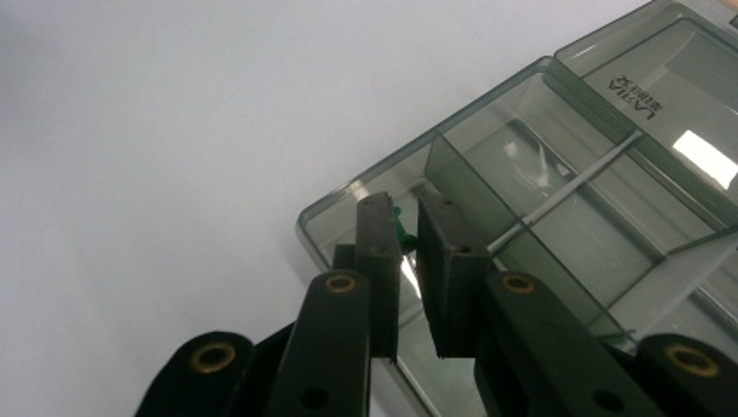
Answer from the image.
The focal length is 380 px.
Prompt: Checking: how far is point (x=484, y=39) from my camera right now?
Options: 2 inches | 4 inches | 1 inch | 9 inches
Response: 9 inches

Prompt: So is point (x=202, y=80) further from the camera than 6 inches, would you say?
Options: Yes | No
Response: Yes

Prompt: dist point (x=587, y=221) to point (x=105, y=157)?
Options: 9 inches | 19 inches | 39 inches
Response: 9 inches

Prompt: Range to point (x=145, y=318)?
Options: 6 inches | 3 inches | 2 inches
Response: 6 inches

Prompt: Distance of point (x=105, y=157) from the lens?
Options: 16 inches | 5 inches | 7 inches | 11 inches
Response: 7 inches

Prompt: Guess how far point (x=587, y=221) is from the lens.
Options: 7 inches | 25 inches | 13 inches
Response: 7 inches

Prompt: is the camera less than 5 inches away from point (x=491, y=72)
Options: No | Yes
Response: No

